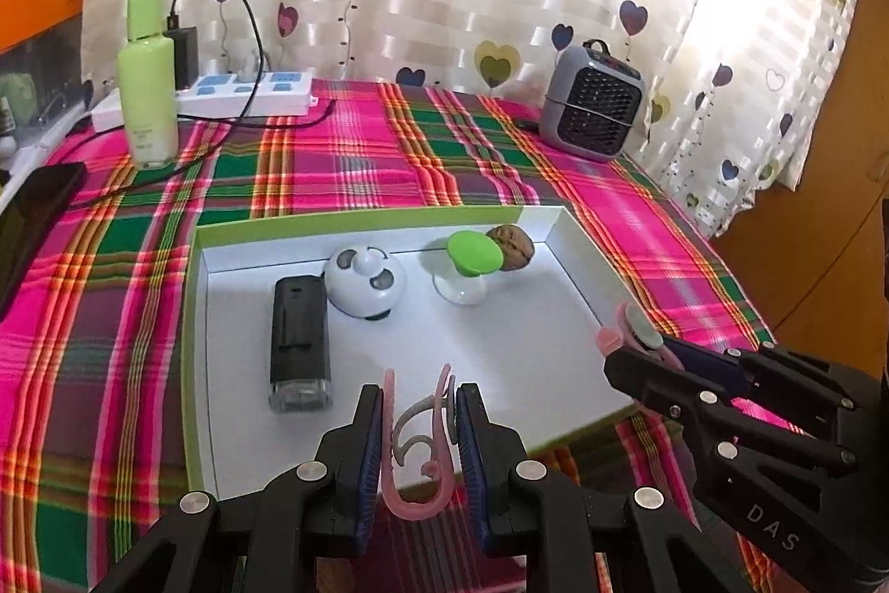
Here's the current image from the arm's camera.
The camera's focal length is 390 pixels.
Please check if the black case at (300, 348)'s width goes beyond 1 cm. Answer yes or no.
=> yes
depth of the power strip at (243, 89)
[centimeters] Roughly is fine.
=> About 32 cm from the camera.
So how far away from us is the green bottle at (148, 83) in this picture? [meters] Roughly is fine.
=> I'd say 0.20 m.
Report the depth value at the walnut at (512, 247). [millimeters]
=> Approximately 235 mm.
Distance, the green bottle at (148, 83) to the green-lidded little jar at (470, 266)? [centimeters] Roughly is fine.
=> About 27 cm apart.
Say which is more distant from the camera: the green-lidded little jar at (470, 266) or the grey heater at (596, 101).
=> The grey heater sits farther back.
